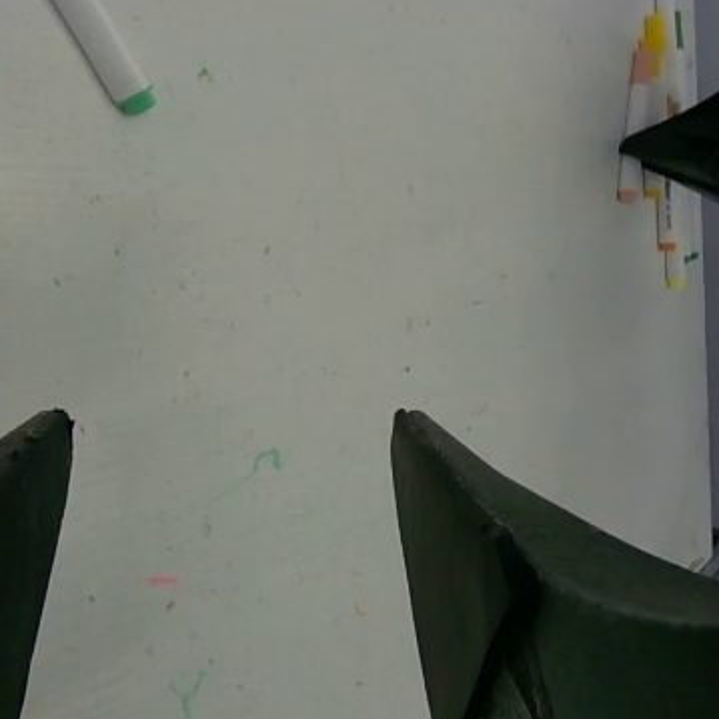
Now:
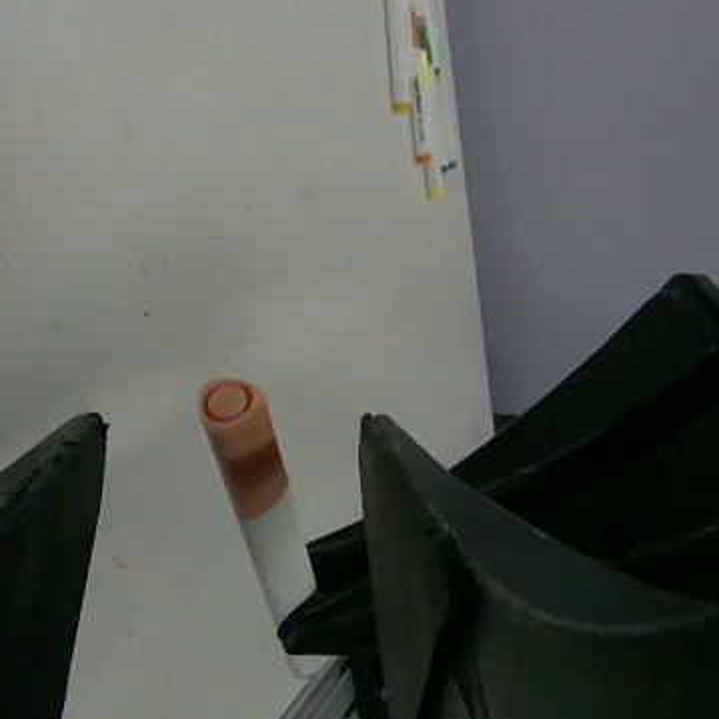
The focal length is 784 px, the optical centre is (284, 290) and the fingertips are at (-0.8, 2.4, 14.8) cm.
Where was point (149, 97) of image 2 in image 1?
[429, 163]
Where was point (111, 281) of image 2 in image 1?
[382, 333]
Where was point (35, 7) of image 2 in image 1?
[347, 73]
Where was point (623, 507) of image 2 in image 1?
out of view
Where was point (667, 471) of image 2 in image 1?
out of view
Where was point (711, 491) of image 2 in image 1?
out of view
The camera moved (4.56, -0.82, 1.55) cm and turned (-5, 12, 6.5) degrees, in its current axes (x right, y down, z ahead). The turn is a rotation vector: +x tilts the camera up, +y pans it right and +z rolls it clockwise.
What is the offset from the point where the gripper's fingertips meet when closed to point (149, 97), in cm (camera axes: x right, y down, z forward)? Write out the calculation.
In image 1: (429, 163)
Lens distortion: small
Without the rotation = (429, 163) rotated by (5, -12, -6.5) degrees = (245, 87)
Parallax in x = 245 − 149 = 96 px
Pixels from centre = 245 − 284 = -39 px
Depth = (focal length × move right − pixels from centre × move ahead) ÷ parallax = (784 × 4.56 − (-39) × 1.55) ÷ 96 = (3575.04 − (-60.45)) ÷ 96 = 3635.49 ÷ 96 = 37.9 cm
Right of the camera = (x − centre x) × depth ÷ focal length = (149 − 284) × 37.9 ÷ 784 = -6.5 cm
Down from the camera = (y − centre y) × depth ÷ focal length = (97 − 290) × 37.9 ÷ 784 = -9.3 cm
From the fingertips = (right, down, depth) − fingertips = (-6.5, -9.3, 37.9) − (-0.8, 2.4, 14.8) = (-5.7, -11.7, 23.1) cm
Is that point where the fingertips would close? no
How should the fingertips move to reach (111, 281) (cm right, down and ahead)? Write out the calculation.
In image 1: (382, 333)
Lens distortion: small
Without the rotation = (382, 333) rotated by (5, -12, -6.5) degrees = (218, 262)
Parallax in x = 218 − 111 = 107 px
Pixels from centre = 218 − 284 = -66 px
Depth = (focal length × move right − pixels from centre × move ahead) ÷ parallax = (784 × 4.56 − (-66) × 1.55) ÷ 107 = (3575.04 − (-102.3)) ÷ 107 = 3677.34 ÷ 107 = 34.4 cm
Right of the camera = (x − centre x) × depth ÷ focal length = (111 − 284) × 34.4 ÷ 784 = -7.6 cm
Down from the camera = (y − centre y) × depth ÷ focal length = (281 − 290) × 34.4 ÷ 784 = -0.4 cm
From the fingertips = (right, down, depth) − fingertips = (-7.6, -0.4, 34.4) − (-0.8, 2.4, 14.8) = (-6.8, -2.8, 19.6) cm
Is that point where the fingertips would close? no
